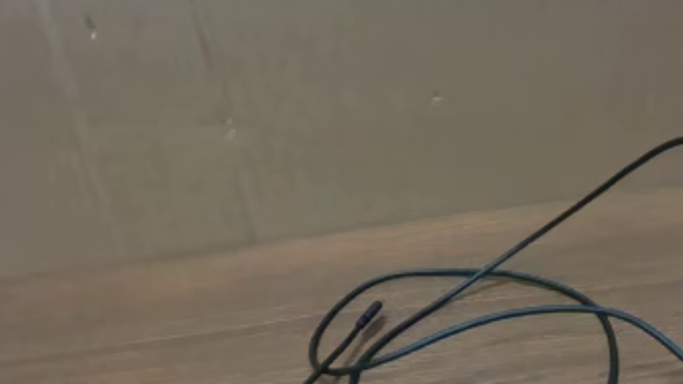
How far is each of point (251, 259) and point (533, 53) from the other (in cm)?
31.5

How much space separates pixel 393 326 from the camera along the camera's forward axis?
0.47m

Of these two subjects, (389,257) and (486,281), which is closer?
(486,281)

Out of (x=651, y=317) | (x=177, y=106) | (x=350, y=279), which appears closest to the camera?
(x=651, y=317)

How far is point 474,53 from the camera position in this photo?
0.58m

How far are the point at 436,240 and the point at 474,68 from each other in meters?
0.16

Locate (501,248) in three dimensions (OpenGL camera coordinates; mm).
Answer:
(133, -48, -542)

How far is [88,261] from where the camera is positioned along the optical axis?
68.9cm

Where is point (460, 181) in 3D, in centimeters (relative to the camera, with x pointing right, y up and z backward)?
(11.3, 0.9, -62.5)

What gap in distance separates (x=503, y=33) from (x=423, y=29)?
68 mm

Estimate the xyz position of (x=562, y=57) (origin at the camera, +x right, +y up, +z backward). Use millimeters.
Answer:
(193, 116, -579)

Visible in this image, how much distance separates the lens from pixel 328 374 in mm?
427

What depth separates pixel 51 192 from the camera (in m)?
0.67

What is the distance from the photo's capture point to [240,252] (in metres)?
0.65

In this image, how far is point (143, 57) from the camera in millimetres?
613

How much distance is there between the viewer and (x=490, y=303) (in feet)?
1.53

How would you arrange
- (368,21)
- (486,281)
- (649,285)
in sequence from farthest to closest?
(368,21) > (486,281) > (649,285)

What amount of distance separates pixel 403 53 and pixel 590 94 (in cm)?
17.0

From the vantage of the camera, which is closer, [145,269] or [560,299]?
[560,299]

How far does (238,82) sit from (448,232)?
23.4 centimetres

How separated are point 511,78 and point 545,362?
0.936ft

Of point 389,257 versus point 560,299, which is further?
point 389,257

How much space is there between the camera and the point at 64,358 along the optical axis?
1.708 ft
